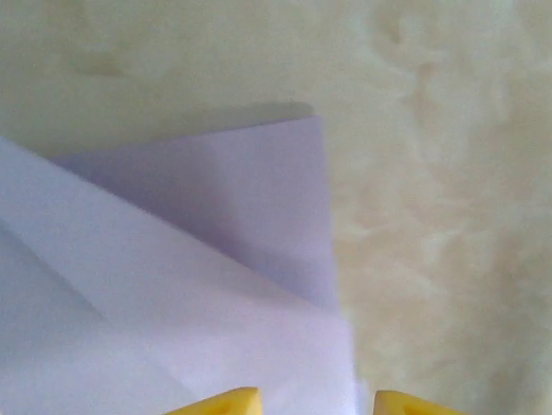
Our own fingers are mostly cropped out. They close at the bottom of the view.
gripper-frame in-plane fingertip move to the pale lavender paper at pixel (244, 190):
left: 0.8 in and up: 1.5 in
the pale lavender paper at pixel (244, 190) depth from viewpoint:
4.6 in
